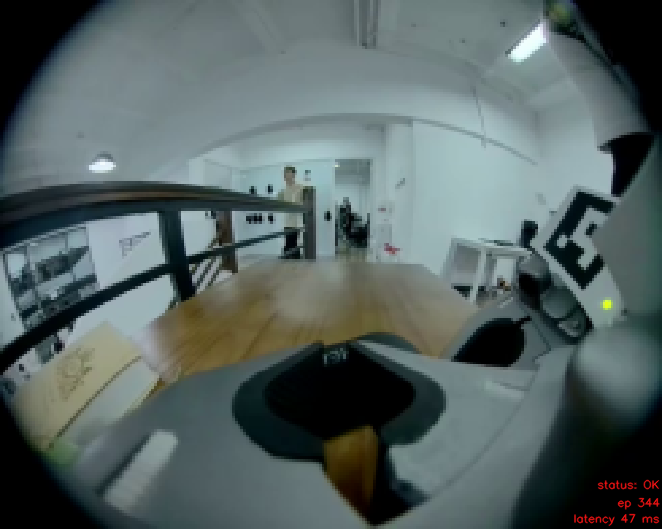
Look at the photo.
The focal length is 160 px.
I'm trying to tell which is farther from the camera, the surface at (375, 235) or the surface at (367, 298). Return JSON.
{"answer": "surface at (375, 235)"}
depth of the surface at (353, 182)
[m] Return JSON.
{"answer_m": 4.14}
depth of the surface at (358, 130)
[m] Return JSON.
{"answer_m": 2.81}
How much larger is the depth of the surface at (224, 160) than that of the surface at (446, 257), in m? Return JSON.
{"answer_m": 1.36}
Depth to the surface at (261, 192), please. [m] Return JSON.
{"answer_m": 3.58}
